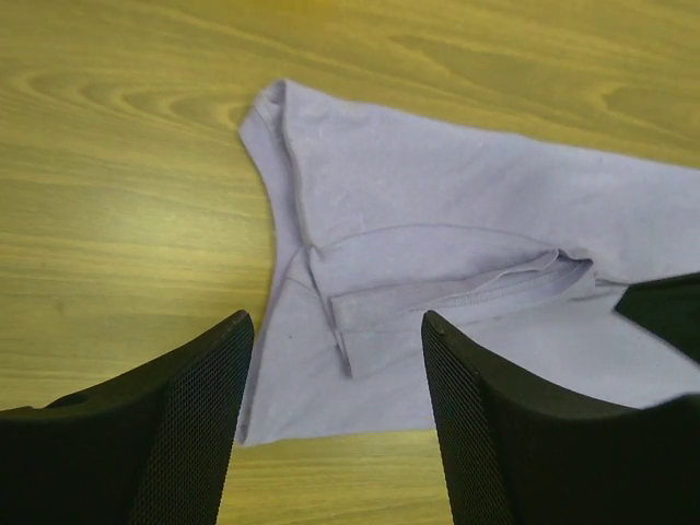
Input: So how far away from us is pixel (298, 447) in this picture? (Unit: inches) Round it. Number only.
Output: 11
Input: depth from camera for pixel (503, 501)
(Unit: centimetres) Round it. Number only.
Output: 7
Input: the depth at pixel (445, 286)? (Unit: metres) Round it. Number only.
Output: 0.30
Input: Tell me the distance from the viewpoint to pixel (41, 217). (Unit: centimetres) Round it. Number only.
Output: 25
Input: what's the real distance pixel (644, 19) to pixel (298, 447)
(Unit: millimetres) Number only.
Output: 448
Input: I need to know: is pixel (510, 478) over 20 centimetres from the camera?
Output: No
